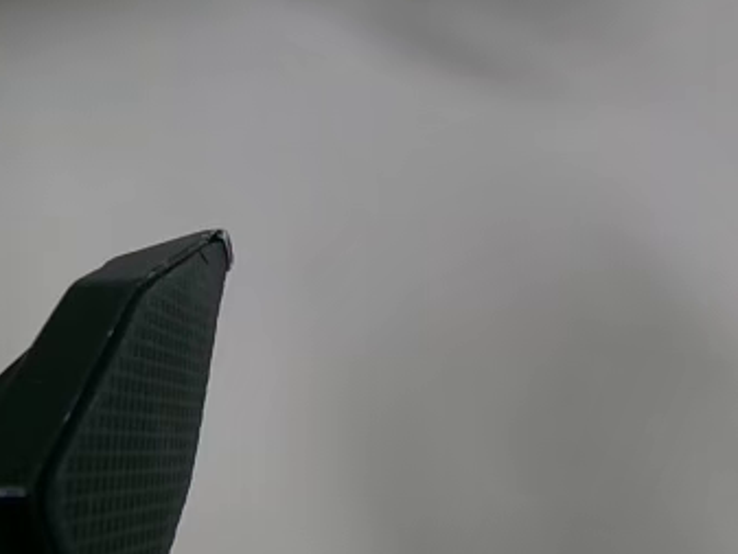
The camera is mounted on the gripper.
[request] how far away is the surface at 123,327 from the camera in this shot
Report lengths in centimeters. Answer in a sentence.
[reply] The surface at 123,327 lies at roughly 7.5 cm from the camera.
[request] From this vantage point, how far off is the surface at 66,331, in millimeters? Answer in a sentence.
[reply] In camera coordinates, the surface at 66,331 has a depth of 75 mm.
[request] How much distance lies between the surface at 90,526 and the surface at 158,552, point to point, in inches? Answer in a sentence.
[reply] distance from the surface at 90,526 to the surface at 158,552 is roughly 0.7 in
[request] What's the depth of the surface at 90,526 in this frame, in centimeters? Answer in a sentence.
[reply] The range from the camera to the surface at 90,526 is 6.9 cm.
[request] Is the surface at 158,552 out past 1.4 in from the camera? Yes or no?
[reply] yes
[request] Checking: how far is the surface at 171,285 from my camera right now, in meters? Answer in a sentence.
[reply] The z-distance from the camera to the surface at 171,285 is 0.086 m.
